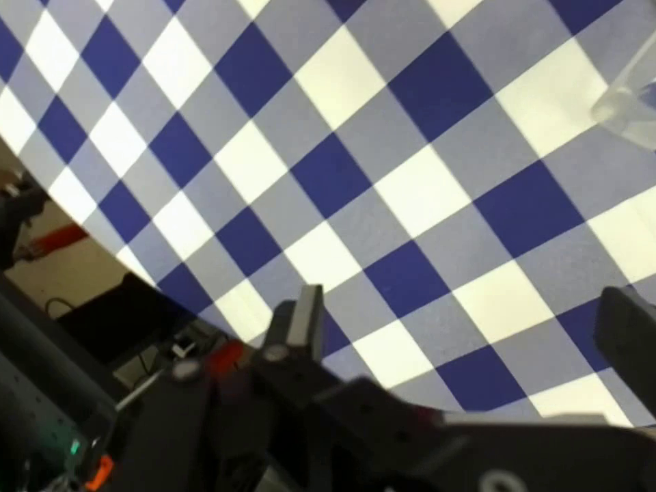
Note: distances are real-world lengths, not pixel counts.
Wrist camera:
straight-line distance pixel (135, 241) to pixel (460, 211): 0.265 meters
straight-line distance pixel (404, 169) to pixel (295, 50): 0.093 meters
straight-line distance pixel (609, 209) to pixel (448, 169): 0.085 meters
